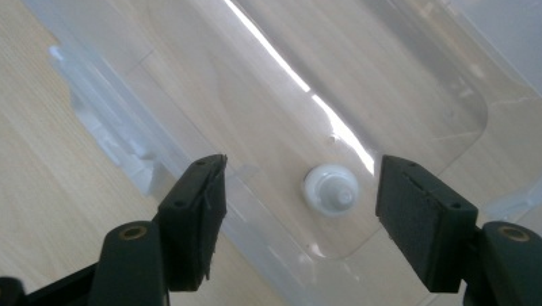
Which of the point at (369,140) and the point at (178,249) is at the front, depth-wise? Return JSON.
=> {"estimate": "point at (178,249)"}
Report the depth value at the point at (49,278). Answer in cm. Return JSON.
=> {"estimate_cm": 21.9}
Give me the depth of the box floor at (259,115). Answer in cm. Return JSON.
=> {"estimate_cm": 22.0}
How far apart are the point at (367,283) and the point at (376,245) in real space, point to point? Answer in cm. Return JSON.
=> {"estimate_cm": 2.8}
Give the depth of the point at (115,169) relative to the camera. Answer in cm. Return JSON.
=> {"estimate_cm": 22.1}
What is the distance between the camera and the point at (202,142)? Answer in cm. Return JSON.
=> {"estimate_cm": 22.0}
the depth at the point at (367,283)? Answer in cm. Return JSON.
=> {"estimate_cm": 21.2}
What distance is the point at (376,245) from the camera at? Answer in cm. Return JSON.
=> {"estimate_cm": 21.3}
